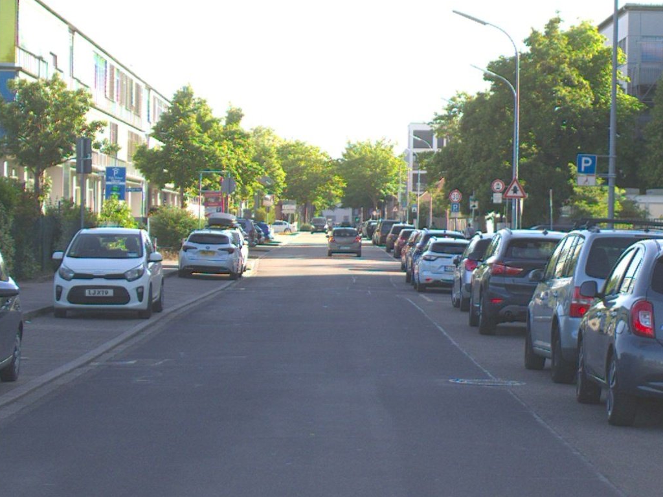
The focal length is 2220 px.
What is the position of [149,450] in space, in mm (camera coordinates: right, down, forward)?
(-1240, 1371, 15162)

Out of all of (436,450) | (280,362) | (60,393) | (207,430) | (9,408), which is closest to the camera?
(436,450)

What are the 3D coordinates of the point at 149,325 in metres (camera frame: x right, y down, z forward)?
(-2.76, 1.17, 33.66)

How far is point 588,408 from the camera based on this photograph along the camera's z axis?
19529 millimetres

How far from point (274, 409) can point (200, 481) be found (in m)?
5.18

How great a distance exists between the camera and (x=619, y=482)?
45.3 feet

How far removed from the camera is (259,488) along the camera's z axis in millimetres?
13006

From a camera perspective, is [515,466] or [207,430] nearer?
[515,466]

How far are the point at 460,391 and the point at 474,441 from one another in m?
5.05

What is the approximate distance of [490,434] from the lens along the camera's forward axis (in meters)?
16.5

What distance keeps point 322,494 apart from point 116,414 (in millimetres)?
5909

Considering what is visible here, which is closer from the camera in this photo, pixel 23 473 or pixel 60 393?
pixel 23 473

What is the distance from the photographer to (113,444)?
15.7 m

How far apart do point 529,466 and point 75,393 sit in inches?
293

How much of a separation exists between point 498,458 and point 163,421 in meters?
3.67

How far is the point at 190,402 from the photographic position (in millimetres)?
19683

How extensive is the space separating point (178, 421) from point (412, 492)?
4.99 metres

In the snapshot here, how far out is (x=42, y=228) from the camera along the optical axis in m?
52.1

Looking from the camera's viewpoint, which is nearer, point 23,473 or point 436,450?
point 23,473

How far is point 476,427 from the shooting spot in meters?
17.1

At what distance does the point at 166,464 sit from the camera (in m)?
14.2

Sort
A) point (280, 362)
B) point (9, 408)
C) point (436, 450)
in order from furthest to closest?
point (280, 362) > point (9, 408) > point (436, 450)

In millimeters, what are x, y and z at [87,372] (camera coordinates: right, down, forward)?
(-2632, 1327, 23938)
